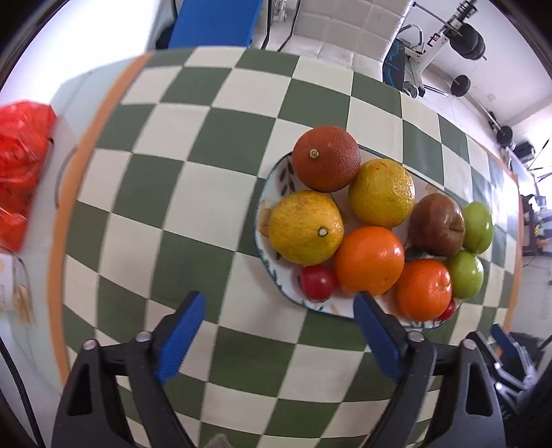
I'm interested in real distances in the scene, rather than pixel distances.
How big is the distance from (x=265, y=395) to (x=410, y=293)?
18.2 centimetres

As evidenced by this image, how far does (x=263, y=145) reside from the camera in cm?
20.5

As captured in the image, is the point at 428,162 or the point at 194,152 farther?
the point at 428,162

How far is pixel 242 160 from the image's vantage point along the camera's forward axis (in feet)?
0.664

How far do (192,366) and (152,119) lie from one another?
0.290 meters

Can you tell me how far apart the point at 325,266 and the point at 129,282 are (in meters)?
0.200

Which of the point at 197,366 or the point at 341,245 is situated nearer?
the point at 341,245

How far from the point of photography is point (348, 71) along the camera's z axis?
0.224 metres

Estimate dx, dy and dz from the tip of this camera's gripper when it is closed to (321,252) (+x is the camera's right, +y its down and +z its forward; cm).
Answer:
(3.1, -2.2, 1.4)

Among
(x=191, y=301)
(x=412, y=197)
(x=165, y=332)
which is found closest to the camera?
(x=165, y=332)

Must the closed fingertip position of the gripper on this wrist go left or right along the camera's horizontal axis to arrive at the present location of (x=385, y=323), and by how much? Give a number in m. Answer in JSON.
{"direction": "right", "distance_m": 0.049}

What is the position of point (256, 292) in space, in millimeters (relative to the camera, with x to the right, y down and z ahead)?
(-19, 54, 193)

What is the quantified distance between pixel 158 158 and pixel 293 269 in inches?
7.32

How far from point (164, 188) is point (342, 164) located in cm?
17.3

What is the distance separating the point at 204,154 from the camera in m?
0.200

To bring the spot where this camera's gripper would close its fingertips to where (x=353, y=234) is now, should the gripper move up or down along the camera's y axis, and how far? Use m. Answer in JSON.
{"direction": "up", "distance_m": 0.035}

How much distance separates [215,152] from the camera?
201mm

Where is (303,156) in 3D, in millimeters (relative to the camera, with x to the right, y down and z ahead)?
(19, -56, 144)

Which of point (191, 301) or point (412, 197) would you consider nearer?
point (191, 301)

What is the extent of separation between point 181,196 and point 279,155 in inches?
4.27

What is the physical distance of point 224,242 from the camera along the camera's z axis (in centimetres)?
19.5

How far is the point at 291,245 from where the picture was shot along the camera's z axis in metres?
0.145

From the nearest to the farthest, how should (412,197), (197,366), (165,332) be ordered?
(165,332) < (412,197) < (197,366)

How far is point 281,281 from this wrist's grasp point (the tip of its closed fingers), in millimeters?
37

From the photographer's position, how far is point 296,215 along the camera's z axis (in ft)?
0.463

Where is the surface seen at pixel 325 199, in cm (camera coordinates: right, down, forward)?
(3.4, -2.5, 14.8)

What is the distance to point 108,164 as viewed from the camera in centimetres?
19.1
